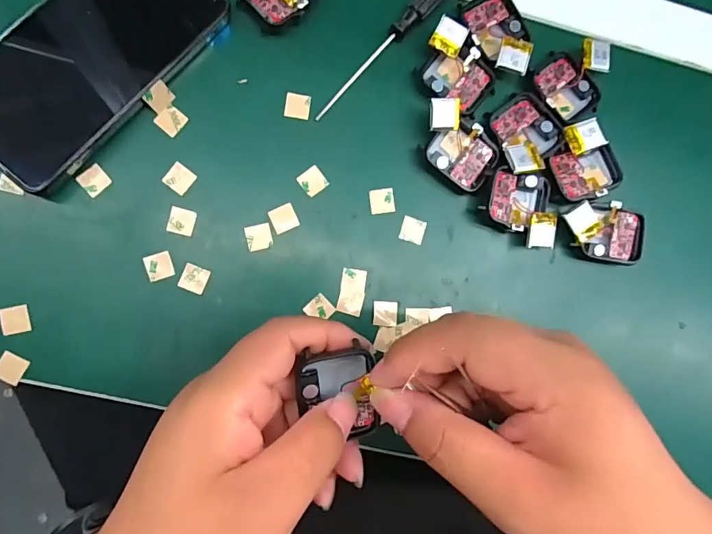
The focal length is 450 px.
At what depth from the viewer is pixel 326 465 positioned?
0.178 meters

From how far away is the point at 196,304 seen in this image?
26.4 centimetres

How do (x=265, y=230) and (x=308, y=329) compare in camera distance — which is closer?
(x=308, y=329)

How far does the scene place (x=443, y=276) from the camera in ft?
0.962

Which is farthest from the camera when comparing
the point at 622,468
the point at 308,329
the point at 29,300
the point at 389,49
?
the point at 389,49

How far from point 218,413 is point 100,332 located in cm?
12.9

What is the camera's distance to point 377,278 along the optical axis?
285mm

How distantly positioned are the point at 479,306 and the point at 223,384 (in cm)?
17.8

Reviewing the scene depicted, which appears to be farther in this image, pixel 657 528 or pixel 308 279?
pixel 308 279

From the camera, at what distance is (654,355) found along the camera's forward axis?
12.86 inches

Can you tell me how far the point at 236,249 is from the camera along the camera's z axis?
26.9 centimetres

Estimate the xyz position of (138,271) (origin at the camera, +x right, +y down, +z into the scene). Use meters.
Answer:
(-0.130, 0.003, 0.258)

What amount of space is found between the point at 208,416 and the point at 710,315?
1.164 ft

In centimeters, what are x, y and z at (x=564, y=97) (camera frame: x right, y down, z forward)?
(13.8, -11.3, 30.8)

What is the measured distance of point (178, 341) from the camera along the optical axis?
26.1 centimetres

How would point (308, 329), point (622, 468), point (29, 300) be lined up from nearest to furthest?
1. point (622, 468)
2. point (308, 329)
3. point (29, 300)

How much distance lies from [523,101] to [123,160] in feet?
0.836

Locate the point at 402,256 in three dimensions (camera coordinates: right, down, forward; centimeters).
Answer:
(2.9, -0.7, 28.9)

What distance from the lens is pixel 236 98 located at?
27.1 centimetres

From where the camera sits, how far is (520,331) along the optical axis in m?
0.178

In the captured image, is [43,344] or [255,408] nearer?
[255,408]

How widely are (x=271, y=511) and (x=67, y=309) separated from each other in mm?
177

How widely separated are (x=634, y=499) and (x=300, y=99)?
0.834 feet
